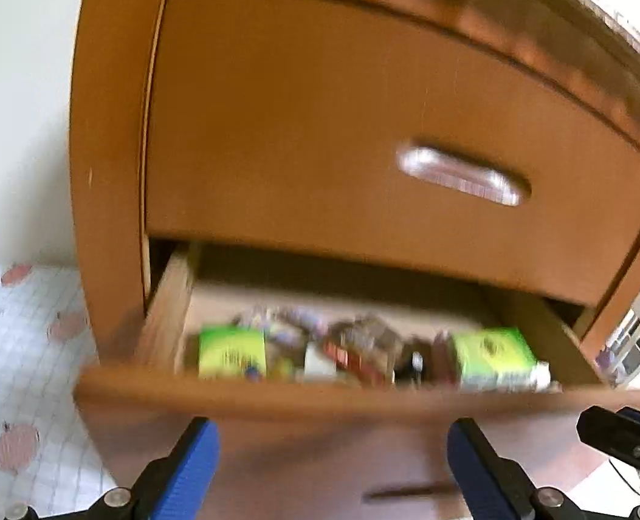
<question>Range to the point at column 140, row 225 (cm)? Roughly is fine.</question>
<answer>23 cm</answer>
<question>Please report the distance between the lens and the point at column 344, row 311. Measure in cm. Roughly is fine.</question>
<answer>33 cm</answer>
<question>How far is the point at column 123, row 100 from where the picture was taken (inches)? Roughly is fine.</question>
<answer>7 in</answer>
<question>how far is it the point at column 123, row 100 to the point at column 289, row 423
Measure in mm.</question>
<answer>196 mm</answer>
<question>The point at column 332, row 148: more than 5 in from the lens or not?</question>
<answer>Yes</answer>
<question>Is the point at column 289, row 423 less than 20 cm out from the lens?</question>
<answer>Yes</answer>
